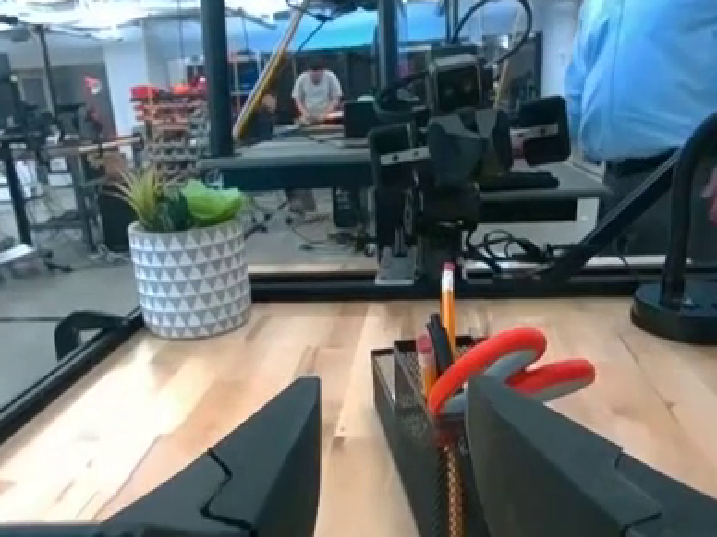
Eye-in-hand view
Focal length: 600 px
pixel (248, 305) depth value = 592 millimeters
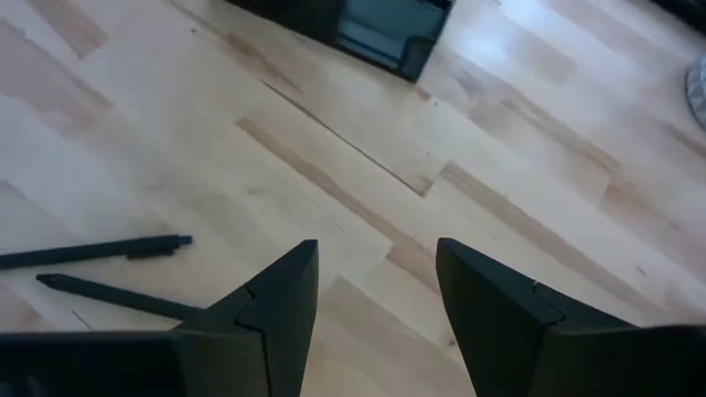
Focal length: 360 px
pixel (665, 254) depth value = 303 millimeters
